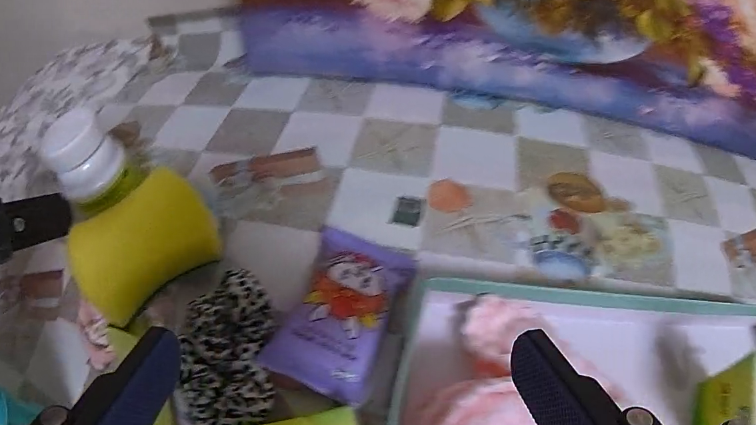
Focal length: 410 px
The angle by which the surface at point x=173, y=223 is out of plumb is 77°.
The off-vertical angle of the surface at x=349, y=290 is 81°.
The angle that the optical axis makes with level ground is 54°.
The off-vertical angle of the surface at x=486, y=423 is 73°.
